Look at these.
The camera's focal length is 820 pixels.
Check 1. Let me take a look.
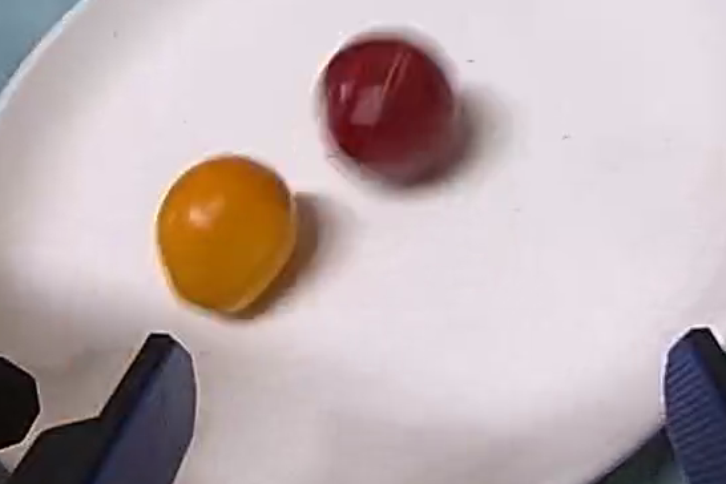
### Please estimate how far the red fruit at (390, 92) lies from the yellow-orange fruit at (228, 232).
roughly 0.055 metres

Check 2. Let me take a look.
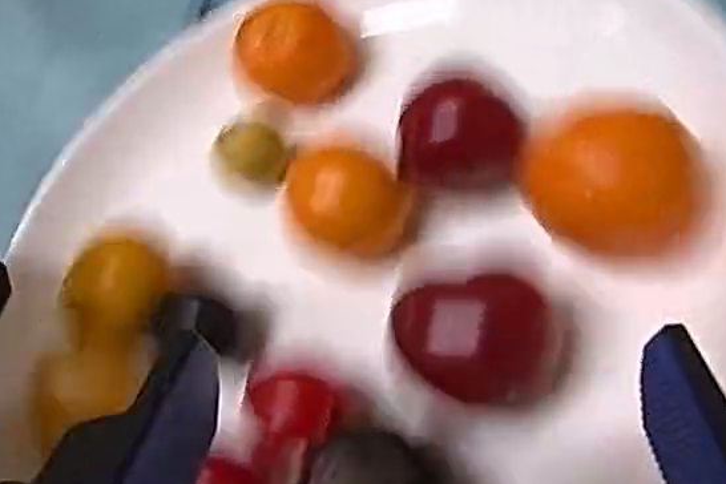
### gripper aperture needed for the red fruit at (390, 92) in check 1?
roughly 0.037 metres

